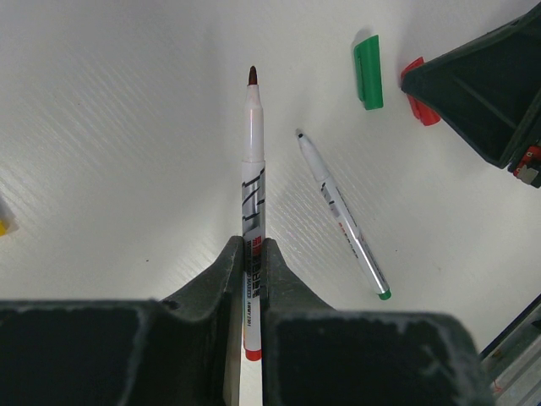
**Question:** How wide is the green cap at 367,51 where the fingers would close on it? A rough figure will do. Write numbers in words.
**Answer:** fourteen millimetres

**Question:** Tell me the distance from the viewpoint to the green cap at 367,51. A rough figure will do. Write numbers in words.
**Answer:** one hundred ninety-two millimetres

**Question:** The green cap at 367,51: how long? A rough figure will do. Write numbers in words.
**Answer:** thirty-nine millimetres

